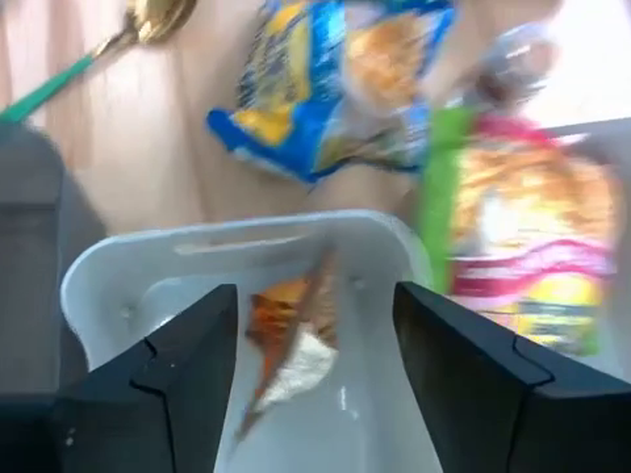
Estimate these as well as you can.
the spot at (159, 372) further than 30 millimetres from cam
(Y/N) Y
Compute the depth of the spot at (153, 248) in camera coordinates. 17.2 centimetres
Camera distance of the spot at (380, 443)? 22.7 centimetres
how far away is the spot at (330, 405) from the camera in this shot 23.3 centimetres
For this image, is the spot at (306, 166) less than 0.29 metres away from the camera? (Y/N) Y
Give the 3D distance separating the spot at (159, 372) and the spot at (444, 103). 27.1 centimetres
